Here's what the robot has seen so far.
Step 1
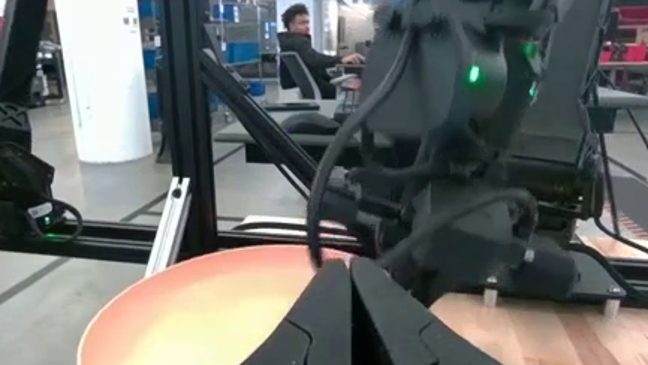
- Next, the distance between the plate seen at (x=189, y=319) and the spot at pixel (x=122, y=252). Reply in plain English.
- Looks like 6.6 inches.
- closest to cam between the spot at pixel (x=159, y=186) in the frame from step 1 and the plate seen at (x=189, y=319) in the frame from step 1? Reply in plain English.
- That's the plate seen at (x=189, y=319) in the frame from step 1.
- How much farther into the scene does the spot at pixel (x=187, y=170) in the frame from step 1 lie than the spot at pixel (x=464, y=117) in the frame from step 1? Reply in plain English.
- 9.9 inches.
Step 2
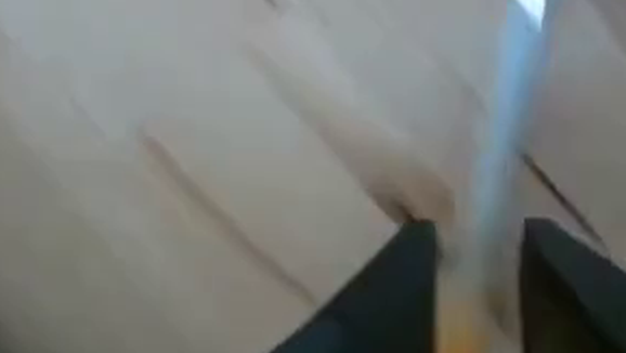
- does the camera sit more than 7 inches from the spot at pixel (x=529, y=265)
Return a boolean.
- False
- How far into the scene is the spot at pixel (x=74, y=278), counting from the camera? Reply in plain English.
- I'd estimate 4.9 inches.
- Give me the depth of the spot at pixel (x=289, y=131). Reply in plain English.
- 4.5 inches.
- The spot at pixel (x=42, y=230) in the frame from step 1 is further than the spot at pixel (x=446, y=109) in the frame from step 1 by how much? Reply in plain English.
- Approximately 13.2 inches.
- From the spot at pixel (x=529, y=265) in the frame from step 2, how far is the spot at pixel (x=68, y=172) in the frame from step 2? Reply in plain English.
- Best guess: 3.1 inches.
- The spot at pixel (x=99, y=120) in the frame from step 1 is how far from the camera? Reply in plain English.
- Around 163.8 inches.
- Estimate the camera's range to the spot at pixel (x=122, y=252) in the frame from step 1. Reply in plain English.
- Depth: 21.8 inches.
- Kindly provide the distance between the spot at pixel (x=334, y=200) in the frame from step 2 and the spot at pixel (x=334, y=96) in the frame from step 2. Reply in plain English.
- Looks like 0.6 inches.
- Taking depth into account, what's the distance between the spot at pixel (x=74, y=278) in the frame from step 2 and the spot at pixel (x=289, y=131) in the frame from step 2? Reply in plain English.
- Just about 1.8 inches.
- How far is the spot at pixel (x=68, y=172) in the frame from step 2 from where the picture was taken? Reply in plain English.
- Roughly 4.9 inches.
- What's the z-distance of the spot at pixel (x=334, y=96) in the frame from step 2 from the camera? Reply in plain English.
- Estimated at 4.4 inches.
